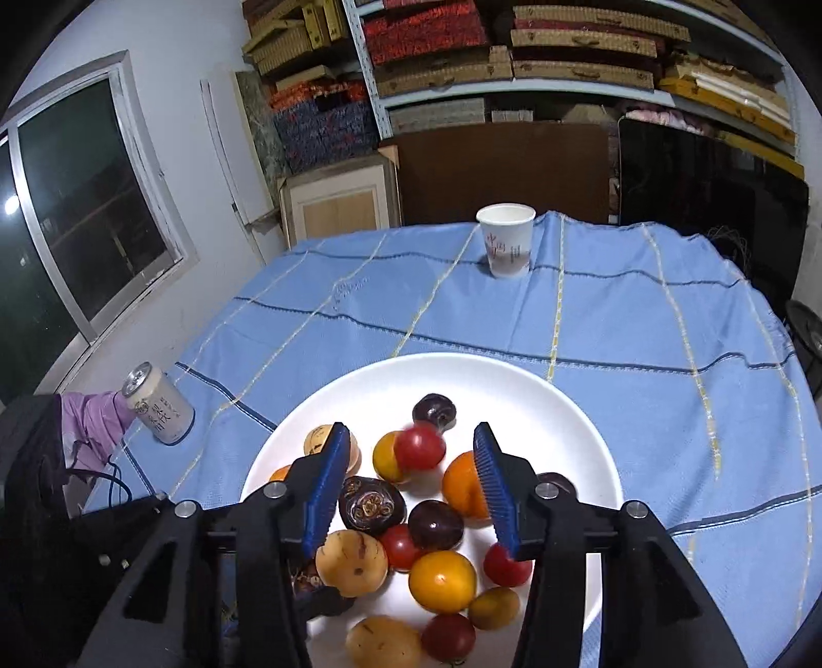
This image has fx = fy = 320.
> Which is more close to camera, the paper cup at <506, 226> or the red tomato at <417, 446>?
the red tomato
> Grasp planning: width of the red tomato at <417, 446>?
1.2 inches
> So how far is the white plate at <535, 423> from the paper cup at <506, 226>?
9.0 inches
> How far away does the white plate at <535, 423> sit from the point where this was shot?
8.4 inches
